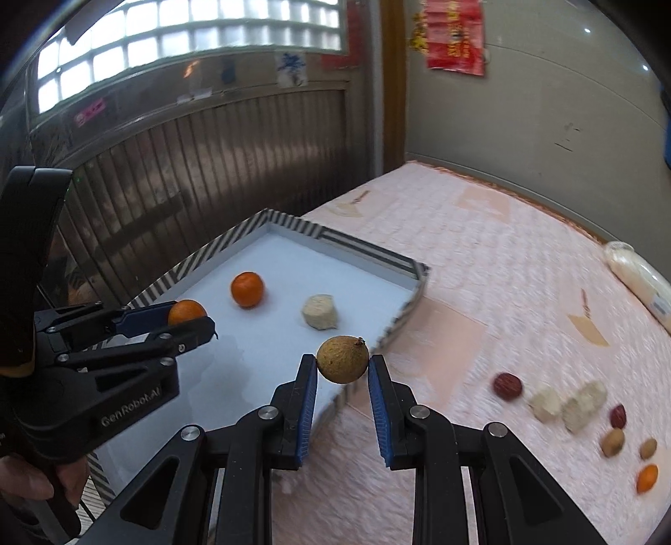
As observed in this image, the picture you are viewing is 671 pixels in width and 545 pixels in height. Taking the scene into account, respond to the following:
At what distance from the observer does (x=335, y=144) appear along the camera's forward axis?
0.537m

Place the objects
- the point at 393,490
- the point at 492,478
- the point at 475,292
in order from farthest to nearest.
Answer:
the point at 475,292, the point at 393,490, the point at 492,478

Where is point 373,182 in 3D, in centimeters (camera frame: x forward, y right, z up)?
(46.7, 7.1, 22.5)

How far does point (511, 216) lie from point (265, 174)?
46.3 cm

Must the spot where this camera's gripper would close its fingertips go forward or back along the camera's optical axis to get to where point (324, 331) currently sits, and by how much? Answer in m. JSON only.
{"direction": "forward", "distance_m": 0.091}

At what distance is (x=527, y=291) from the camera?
24.3 cm

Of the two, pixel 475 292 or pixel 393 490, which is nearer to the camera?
pixel 393 490

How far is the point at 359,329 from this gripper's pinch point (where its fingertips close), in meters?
0.092

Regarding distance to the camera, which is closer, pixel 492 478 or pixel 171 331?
pixel 492 478

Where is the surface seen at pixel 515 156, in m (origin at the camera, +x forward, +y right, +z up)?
(0.486, 0.470, 0.372)

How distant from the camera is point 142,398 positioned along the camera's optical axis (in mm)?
76

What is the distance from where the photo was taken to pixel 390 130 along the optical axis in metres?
0.611

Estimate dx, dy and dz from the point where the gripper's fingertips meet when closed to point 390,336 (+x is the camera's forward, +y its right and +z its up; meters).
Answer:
(0.064, 0.039, 0.007)

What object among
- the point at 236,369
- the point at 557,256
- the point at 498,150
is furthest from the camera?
the point at 498,150

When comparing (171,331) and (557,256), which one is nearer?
(171,331)

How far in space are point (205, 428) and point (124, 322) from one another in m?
0.097

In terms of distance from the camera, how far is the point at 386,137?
2.026ft

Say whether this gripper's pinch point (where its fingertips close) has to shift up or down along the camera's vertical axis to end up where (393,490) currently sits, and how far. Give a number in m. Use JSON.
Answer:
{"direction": "down", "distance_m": 0.087}

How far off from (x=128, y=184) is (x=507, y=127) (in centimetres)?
81.0

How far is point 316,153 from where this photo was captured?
0.507m

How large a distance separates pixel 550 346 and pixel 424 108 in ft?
2.305

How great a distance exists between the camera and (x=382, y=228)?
0.337 metres

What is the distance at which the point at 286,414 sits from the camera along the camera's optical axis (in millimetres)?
79

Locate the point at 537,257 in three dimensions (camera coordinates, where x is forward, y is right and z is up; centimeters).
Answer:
(29.0, 29.1, 5.8)

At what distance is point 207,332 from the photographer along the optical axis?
0.517 ft

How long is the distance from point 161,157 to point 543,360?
526 mm

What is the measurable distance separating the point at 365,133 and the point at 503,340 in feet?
2.047
